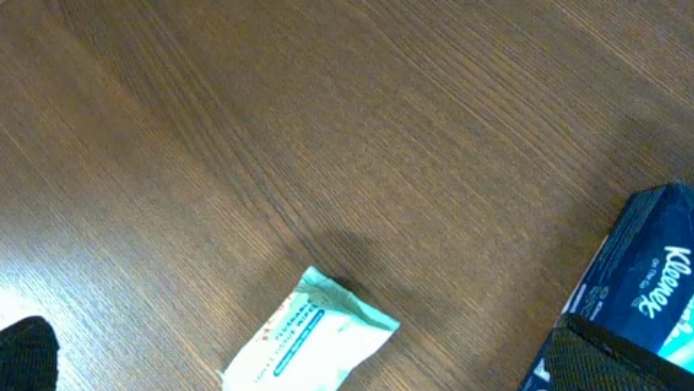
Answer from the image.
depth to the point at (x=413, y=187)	35 centimetres
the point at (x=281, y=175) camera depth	36 centimetres
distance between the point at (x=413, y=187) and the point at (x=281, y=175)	10 centimetres
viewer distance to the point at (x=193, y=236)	35 centimetres
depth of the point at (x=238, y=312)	34 centimetres
